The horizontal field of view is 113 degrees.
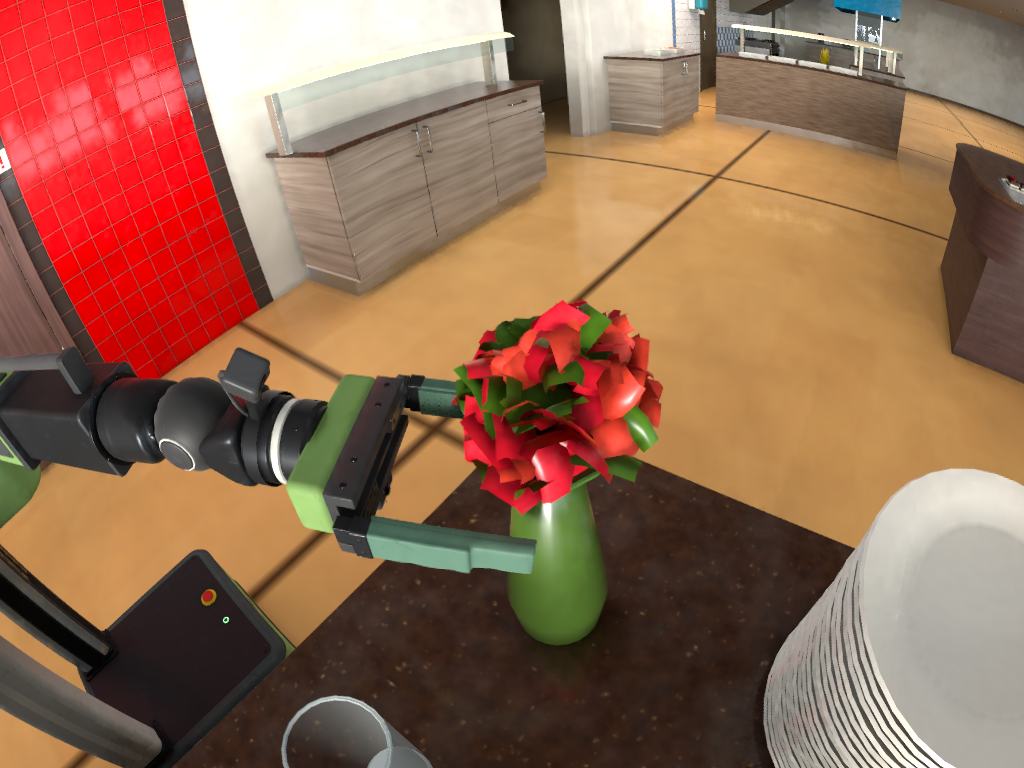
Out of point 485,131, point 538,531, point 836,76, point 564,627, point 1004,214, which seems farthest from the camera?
point 836,76

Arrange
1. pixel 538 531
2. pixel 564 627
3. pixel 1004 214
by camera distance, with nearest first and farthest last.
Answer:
pixel 538 531 < pixel 564 627 < pixel 1004 214

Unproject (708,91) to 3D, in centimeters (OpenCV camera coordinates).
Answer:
(327.3, -487.3, 729.3)

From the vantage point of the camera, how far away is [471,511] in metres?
0.565

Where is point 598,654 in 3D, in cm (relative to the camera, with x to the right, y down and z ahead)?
(7.8, 24.5, 42.3)

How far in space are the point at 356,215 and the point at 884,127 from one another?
216.08 inches

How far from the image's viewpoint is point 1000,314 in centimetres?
160.3

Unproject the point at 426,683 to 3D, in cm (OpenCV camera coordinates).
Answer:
(-7.8, 27.3, 41.5)

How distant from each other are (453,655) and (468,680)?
3.0 centimetres

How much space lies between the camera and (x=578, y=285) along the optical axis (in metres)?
2.589

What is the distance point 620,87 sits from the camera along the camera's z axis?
475.8cm

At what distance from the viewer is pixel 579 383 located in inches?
9.67

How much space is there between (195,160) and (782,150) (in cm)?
505.2

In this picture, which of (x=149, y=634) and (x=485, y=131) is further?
(x=485, y=131)

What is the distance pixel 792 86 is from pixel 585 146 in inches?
103.66

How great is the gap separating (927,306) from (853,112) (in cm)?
363.9

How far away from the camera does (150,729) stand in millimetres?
784

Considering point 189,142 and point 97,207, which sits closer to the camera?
point 97,207

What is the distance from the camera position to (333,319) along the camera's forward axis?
260.9 centimetres

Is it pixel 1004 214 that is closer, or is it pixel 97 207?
pixel 1004 214

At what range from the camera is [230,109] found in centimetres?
220.7

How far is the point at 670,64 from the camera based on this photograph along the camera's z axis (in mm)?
4475

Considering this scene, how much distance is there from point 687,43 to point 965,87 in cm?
1099.9
